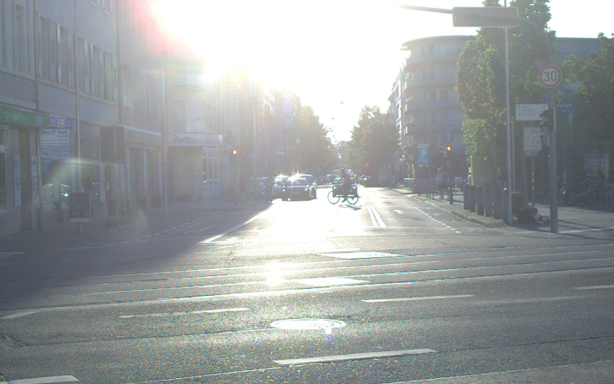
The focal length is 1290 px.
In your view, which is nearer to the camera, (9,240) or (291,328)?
(291,328)

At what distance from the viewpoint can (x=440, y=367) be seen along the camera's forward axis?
1024cm

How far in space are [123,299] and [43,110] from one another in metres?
24.2

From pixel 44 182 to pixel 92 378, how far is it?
32.1m

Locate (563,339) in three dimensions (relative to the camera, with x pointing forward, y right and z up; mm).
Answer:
(11813, 2356, -1344)

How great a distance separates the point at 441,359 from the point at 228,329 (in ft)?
9.55

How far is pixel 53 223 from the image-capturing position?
4196cm

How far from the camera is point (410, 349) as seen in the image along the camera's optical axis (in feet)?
36.9

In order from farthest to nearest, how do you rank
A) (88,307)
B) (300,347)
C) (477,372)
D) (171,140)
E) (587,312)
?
(171,140) > (88,307) > (587,312) > (300,347) > (477,372)

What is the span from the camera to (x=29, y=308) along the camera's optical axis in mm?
15617

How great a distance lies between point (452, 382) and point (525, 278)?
345 inches

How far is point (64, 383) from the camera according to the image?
977 cm

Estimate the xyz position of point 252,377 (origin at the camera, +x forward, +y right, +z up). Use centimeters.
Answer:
(996, -42, -142)

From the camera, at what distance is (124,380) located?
994 cm

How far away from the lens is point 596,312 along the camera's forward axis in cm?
1383

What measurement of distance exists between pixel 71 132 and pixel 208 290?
25.9 meters

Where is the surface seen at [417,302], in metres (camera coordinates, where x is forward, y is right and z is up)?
(15.13, 1.30, -1.29)

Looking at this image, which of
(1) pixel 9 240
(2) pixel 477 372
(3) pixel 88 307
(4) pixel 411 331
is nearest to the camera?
(2) pixel 477 372

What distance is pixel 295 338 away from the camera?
11953mm

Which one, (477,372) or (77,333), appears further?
(77,333)

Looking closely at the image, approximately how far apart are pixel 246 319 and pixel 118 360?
2.94m

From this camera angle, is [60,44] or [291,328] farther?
[60,44]

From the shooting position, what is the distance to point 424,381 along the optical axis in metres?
9.64
